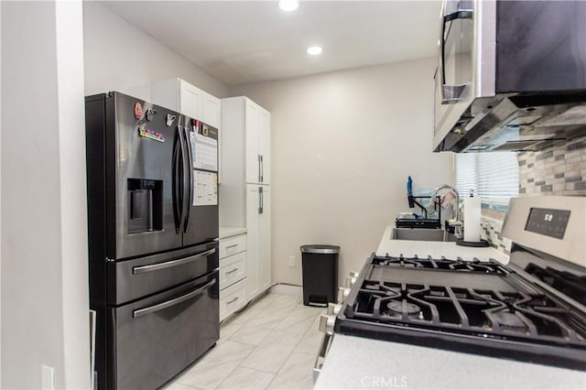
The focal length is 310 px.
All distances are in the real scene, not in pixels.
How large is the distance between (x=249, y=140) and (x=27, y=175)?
1.95m

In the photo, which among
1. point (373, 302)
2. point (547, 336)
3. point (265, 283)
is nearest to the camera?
point (547, 336)

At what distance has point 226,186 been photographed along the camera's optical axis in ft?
10.5

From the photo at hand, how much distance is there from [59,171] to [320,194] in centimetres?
259

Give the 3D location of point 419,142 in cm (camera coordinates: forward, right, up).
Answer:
(323, 132, 55)

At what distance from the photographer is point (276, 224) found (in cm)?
377

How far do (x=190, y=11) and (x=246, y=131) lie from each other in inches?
45.2

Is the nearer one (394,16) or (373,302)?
(373,302)

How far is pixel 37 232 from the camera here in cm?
147

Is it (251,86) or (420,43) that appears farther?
(251,86)

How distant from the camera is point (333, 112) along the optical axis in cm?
353

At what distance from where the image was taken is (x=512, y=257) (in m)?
1.10

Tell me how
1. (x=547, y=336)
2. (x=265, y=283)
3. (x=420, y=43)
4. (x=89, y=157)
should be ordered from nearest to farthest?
1. (x=547, y=336)
2. (x=89, y=157)
3. (x=420, y=43)
4. (x=265, y=283)

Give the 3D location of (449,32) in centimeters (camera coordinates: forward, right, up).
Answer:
(95, 48, 50)

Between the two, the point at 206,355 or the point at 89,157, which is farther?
the point at 206,355

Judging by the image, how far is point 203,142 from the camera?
7.38ft

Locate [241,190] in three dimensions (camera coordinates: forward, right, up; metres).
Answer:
(3.13, -0.52, 0.04)

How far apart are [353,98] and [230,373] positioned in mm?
2868

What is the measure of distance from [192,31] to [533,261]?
2762 millimetres

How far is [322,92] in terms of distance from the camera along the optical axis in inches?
140

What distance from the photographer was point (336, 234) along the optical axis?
3539 mm

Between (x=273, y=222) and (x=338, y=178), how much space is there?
95cm

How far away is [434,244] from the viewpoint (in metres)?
1.82
